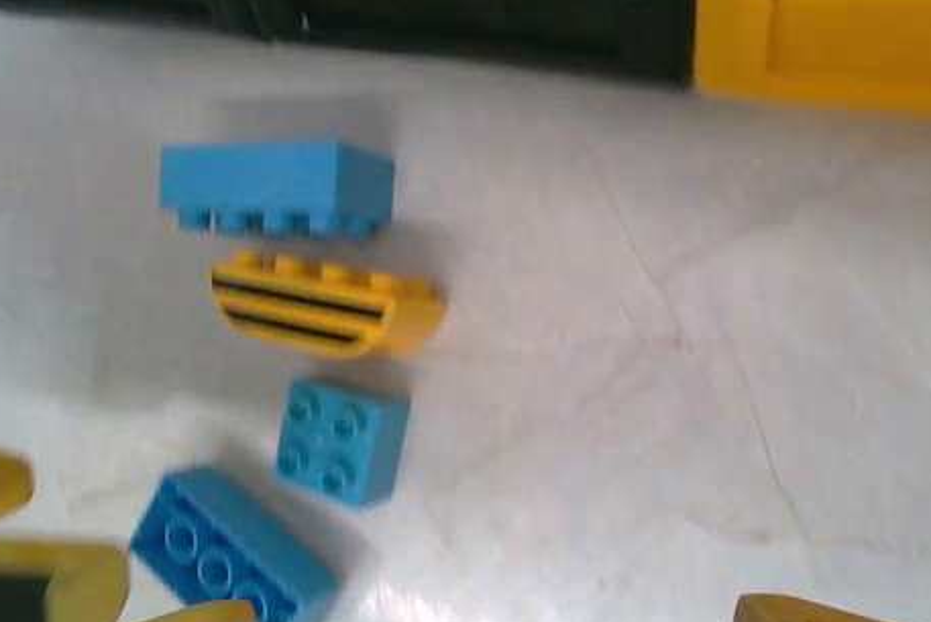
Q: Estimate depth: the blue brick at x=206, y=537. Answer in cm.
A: 25.0
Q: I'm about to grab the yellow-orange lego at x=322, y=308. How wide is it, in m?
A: 0.025
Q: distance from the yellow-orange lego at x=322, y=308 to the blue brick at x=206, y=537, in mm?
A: 88
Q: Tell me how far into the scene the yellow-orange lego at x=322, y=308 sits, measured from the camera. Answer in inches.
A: 8.6
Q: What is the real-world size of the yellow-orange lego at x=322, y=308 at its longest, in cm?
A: 6.6
